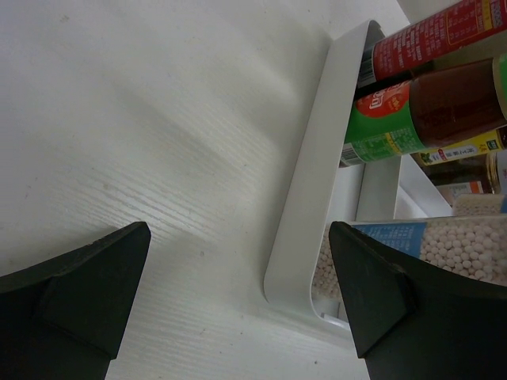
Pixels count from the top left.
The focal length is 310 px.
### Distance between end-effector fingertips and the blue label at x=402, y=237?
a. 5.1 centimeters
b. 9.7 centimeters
b

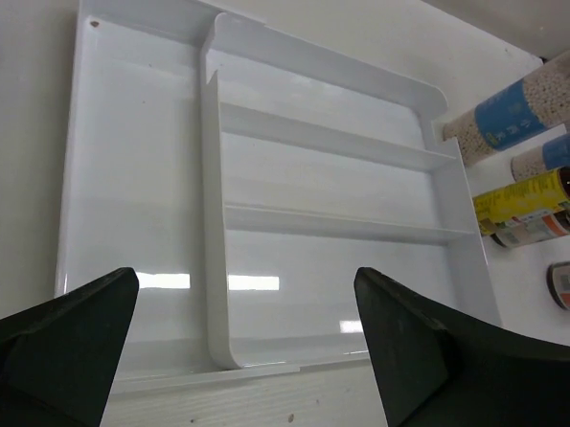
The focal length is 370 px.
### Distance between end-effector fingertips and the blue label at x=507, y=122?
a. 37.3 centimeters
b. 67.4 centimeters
a

